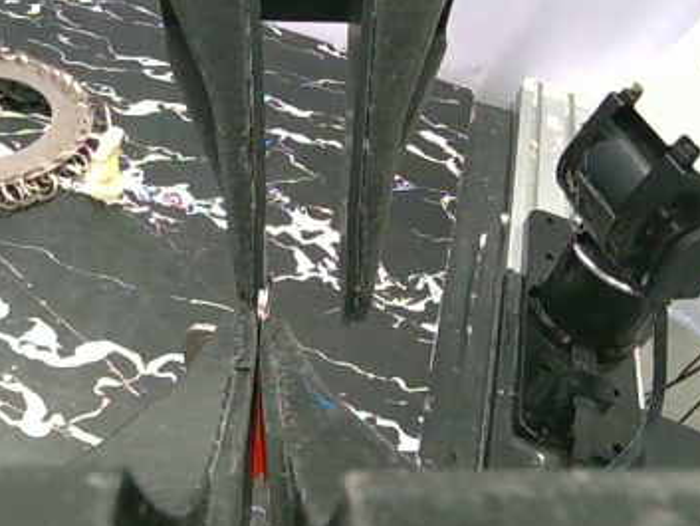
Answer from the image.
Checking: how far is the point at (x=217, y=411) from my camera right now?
9.5 centimetres
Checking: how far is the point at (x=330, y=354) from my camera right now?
43.0 centimetres
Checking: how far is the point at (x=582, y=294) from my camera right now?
45.9 centimetres
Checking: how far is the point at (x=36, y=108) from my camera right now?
50.9 centimetres
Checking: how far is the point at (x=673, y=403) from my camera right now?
47.9 centimetres
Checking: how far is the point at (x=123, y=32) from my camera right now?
60.6 centimetres
